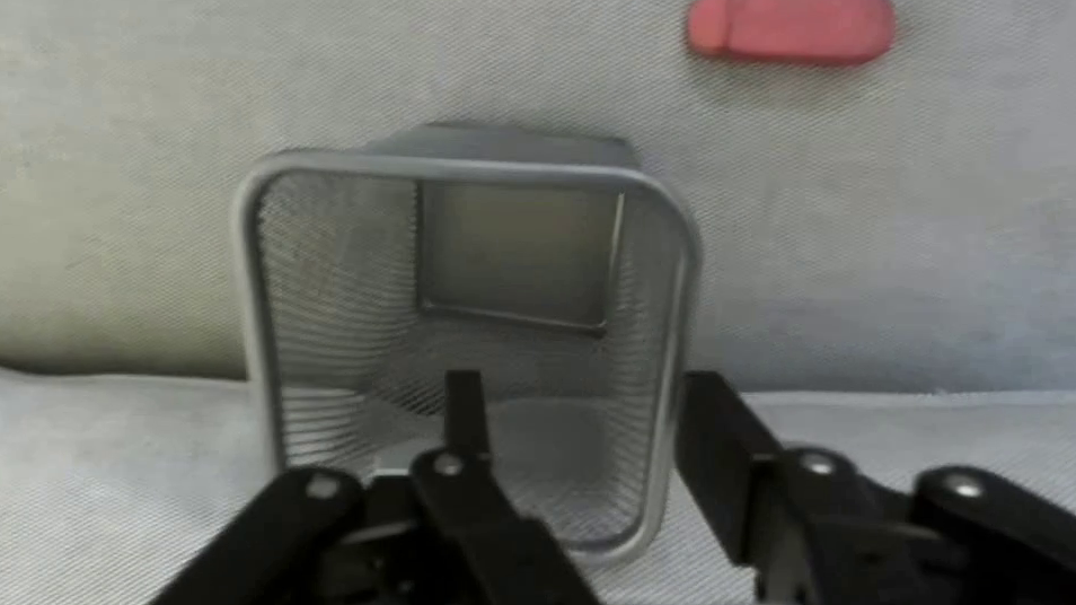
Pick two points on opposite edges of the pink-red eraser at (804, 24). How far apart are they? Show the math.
Actual span ≈ 6.1 cm
Opposite edges: (687, 18), (895, 30)
Span in pixels = √((895 - 687)² + (30 - 18)²) = 208 px
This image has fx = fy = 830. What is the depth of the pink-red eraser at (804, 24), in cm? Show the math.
Depth = focal length × actual span / span in pixels = 830 × 6.1 / 208 = 24.3 cm
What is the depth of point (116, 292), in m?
0.316
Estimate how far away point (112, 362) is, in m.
0.328
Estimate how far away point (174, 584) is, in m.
0.099
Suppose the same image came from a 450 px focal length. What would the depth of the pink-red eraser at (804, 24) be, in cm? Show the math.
Depth = focal length × actual span / span in pixels = 450 × 6.1 / 208 = 13.2 cm
